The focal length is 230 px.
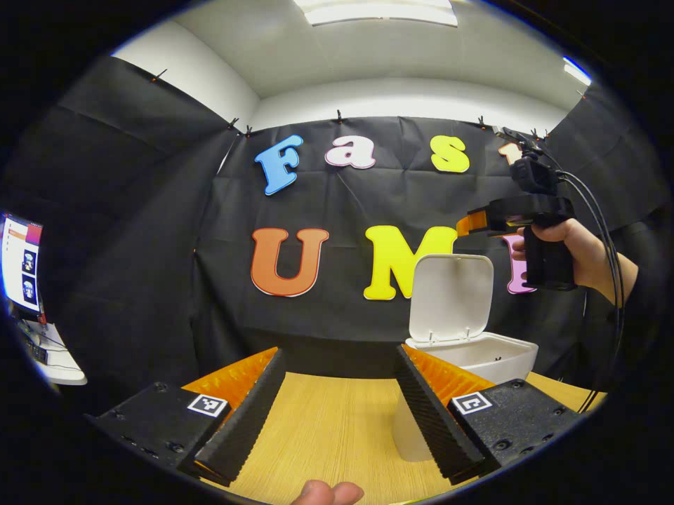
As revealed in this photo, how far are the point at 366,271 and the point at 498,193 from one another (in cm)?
71.7

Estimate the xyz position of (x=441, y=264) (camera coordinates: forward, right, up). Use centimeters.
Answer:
(40.3, 20.5, -2.5)

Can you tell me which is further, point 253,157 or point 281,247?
point 253,157

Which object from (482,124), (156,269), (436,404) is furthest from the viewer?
(482,124)

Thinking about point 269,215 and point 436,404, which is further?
point 269,215

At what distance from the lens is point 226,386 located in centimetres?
8.5

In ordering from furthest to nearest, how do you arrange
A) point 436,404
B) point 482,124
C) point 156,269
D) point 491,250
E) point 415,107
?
point 415,107 > point 482,124 > point 491,250 > point 156,269 > point 436,404

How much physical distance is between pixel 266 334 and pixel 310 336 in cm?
16.5

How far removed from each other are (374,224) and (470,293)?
1.607 feet

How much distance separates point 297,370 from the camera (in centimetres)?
68.3

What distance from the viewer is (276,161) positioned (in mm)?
946

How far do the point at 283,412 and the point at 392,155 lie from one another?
3.679 feet

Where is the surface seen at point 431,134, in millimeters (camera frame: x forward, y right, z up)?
(879, 454, 658)

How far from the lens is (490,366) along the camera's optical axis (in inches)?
7.93

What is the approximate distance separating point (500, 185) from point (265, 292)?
3.691 ft

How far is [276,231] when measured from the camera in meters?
0.849

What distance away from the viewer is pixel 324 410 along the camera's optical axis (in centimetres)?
44.6

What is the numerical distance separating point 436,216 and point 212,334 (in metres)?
1.025

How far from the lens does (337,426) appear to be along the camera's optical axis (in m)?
0.372

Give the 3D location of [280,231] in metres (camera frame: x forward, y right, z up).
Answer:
(0.848, -0.220, 0.095)

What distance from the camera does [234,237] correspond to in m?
0.836

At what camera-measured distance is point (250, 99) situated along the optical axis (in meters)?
1.413

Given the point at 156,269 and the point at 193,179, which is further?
the point at 193,179
